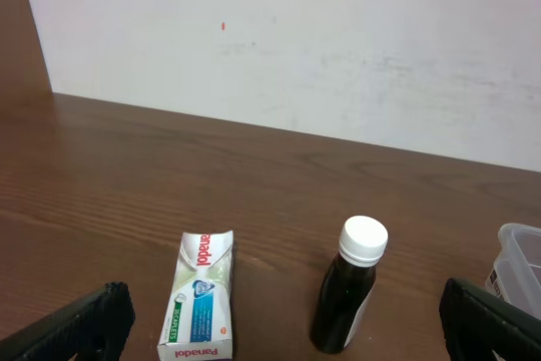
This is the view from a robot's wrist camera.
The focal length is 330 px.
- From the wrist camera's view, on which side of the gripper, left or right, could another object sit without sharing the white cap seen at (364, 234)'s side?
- Left
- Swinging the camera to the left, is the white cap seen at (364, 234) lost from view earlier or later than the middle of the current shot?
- Earlier
